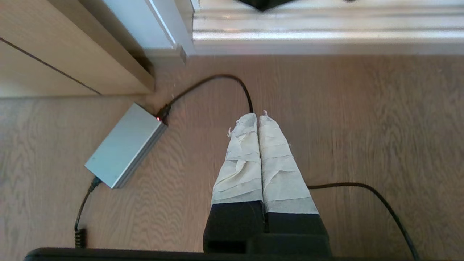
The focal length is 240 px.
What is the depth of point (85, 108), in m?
0.712
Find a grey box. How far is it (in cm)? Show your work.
Pixel: (118, 156)
Endpoints: (100, 179), (151, 114)
Size in pixels = √((151 - 100)² + (179 - 114)²) = 83 px
Real size ≈ 21.2 cm
Depth = focal length · real size / size in pixels = 240 · 21.2 / 83 = 61.3 cm
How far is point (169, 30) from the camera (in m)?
0.583
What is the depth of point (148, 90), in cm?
65.3
